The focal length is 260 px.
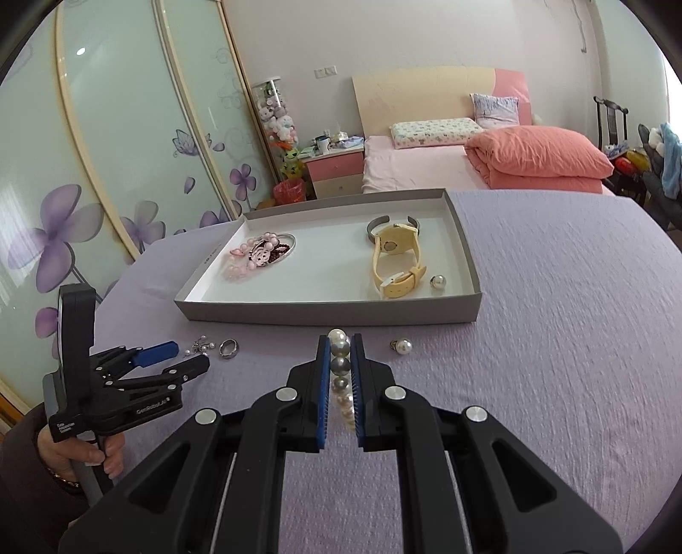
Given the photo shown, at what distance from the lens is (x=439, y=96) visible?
158.5 centimetres

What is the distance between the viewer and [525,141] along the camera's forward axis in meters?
0.796

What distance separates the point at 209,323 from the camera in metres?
0.277

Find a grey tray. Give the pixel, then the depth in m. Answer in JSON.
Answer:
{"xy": [324, 313], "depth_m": 0.222}

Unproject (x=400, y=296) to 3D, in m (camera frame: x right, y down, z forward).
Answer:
(0.056, 0.019, 0.240)

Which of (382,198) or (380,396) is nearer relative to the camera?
(380,396)

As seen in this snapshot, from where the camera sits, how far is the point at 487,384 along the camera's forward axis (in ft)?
0.523

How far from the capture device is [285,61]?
1579 millimetres

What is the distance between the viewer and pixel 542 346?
164 mm

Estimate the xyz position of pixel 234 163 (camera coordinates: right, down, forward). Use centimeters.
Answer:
(-75.9, -80.7, 165.3)

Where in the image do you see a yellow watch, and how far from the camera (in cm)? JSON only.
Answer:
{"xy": [397, 260], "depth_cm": 28.5}

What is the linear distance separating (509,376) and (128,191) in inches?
53.86

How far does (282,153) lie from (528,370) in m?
2.226

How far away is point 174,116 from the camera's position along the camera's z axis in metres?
1.066

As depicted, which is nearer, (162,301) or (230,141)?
(162,301)

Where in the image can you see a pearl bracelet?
(341, 371)

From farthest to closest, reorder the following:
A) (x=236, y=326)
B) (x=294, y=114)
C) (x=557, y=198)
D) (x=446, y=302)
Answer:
(x=294, y=114)
(x=557, y=198)
(x=236, y=326)
(x=446, y=302)

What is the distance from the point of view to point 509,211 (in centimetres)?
31.4

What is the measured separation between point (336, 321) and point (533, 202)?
356mm

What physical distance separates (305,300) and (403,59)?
2.172m

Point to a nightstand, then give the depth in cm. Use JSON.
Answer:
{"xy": [337, 168], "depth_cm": 185.7}

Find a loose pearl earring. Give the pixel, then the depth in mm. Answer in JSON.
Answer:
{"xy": [402, 346], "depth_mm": 196}

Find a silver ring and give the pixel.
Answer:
(229, 348)
